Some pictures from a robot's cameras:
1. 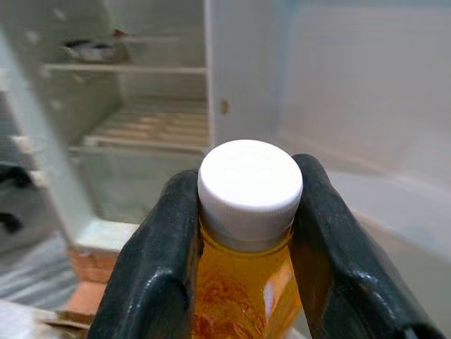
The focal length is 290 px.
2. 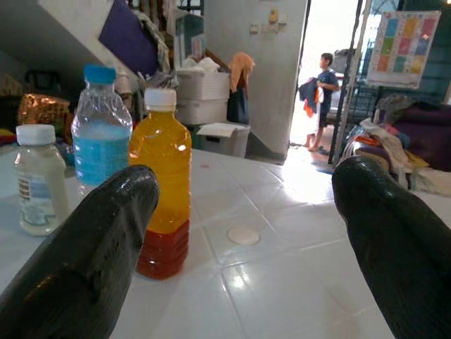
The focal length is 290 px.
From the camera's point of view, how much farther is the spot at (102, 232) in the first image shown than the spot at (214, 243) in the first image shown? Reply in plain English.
Just about 64.8 centimetres.
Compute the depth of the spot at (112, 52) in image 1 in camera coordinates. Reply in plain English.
I'd say 52.8 centimetres.
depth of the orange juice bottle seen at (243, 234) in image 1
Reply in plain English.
Roughly 7.2 centimetres from the viewpoint.
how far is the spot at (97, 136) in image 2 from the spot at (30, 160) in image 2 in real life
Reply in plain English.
Roughly 11.2 centimetres in a straight line.
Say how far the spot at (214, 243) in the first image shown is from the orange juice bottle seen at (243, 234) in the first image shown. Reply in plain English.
Best guess: 1.0 centimetres.
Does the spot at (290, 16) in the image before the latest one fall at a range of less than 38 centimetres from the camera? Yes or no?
Yes.
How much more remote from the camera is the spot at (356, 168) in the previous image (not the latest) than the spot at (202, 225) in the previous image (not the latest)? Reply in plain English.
19.4 centimetres, approximately.
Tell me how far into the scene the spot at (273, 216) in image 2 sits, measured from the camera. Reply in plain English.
It's roughly 47.7 centimetres from the lens.
